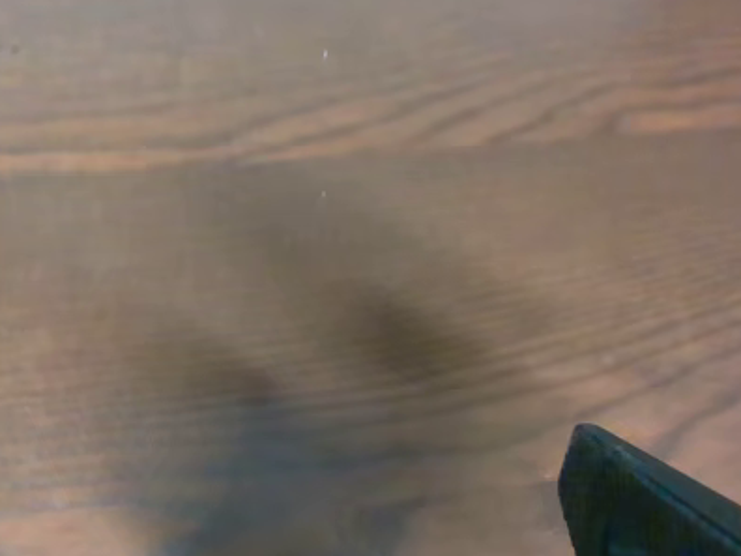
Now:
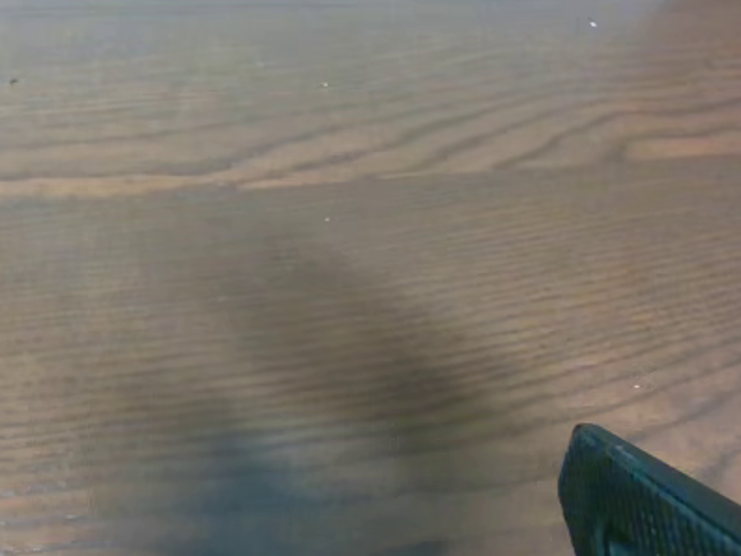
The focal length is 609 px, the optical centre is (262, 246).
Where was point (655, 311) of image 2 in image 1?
[632, 286]
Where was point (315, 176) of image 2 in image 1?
[312, 151]
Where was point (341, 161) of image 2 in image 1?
[338, 135]
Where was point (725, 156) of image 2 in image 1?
[713, 130]
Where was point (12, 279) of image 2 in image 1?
[23, 255]
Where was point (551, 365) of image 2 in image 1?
[530, 339]
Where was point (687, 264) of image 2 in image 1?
[667, 240]
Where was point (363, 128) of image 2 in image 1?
[361, 100]
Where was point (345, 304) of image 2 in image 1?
[339, 279]
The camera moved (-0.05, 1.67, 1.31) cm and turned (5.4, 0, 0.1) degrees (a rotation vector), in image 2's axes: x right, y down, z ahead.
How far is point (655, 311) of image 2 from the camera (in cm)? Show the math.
Same point in image 1: (632, 286)
Lens distortion: small
With the camera's turn undone = (632, 286) rotated by (-5.4, 0, -0.1) degrees = (636, 344)
Parallax in y = 344 − 311 = 33 px
Pixels from centre = 344 − 246 = 98 px
Depth = (focal length × move down − pixels from centre × move ahead) ÷ parallax = (609 × 1.67 − 98 × 1.31) ÷ 33 = (1017.03 − 128.38) ÷ 33 = 888.65 ÷ 33 = 26.9 cm
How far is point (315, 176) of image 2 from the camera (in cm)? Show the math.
Same point in image 1: (312, 151)
Lens distortion: small
With the camera's turn undone = (312, 151) rotated by (-5.4, 0, -0.1) degrees = (311, 209)
Parallax in y = 209 − 176 = 33 px
Pixels from centre = 209 − 246 = -37 px
Depth = (focal length × move down − pixels from centre × move ahead) ÷ parallax = (609 × 1.67 − (-37) × 1.31) ÷ 33 = (1017.03 − (-48.47)) ÷ 33 = 1065.5 ÷ 33 = 32.3 cm
